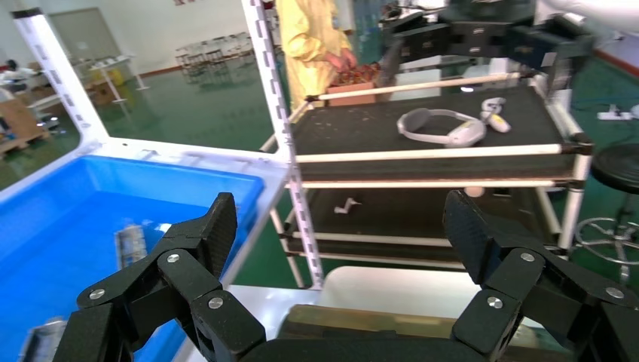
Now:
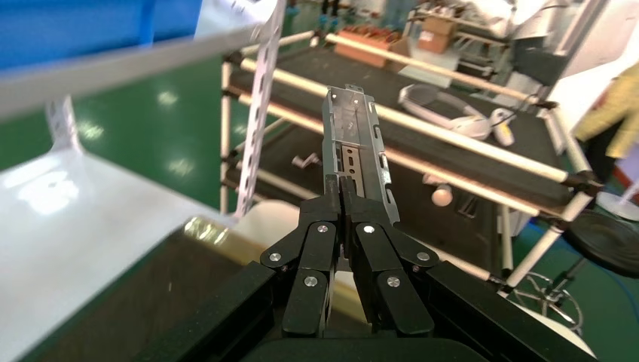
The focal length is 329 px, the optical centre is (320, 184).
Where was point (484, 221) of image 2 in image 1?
[522, 193]
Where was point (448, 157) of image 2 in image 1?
[457, 168]
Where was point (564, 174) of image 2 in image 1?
[557, 146]
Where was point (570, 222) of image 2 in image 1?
[583, 180]
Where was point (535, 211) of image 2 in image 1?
[549, 182]
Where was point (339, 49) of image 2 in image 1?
[333, 102]
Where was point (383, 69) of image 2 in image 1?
[376, 103]
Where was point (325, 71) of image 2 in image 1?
[330, 129]
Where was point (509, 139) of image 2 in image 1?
[505, 126]
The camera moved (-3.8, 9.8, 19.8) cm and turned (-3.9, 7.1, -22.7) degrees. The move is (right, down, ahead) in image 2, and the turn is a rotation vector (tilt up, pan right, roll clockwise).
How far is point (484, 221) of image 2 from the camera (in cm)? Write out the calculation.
Same point in image 1: (522, 193)
Lens distortion: small
Without the rotation = (522, 193) rotated by (3.9, -7.1, 22.7) degrees = (456, 236)
Parallax in x = 456 - 484 = -28 px
Pixels from centre = 456 - 320 = 136 px
Depth = (focal length × move right - pixels from centre × move ahead) / parallax = (329 × (-3.8) - 136 × 19.8) / (-28) = (-1250.2 - 2692.8) / (-28) = -3943 / (-28) = 140.8 cm
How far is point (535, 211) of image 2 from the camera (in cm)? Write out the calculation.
Same point in image 1: (549, 182)
Lens distortion: small
Without the rotation = (549, 182) rotated by (3.9, -7.1, 22.7) degrees = (482, 235)
Parallax in x = 482 - 535 = -53 px
Pixels from centre = 482 - 320 = 162 px
Depth = (focal length × move right - pixels from centre × move ahead) / parallax = (329 × (-3.8) - 162 × 19.8) / (-53) = (-1250.2 - 3207.6) / (-53) = -4457.8 / (-53) = 84.1 cm
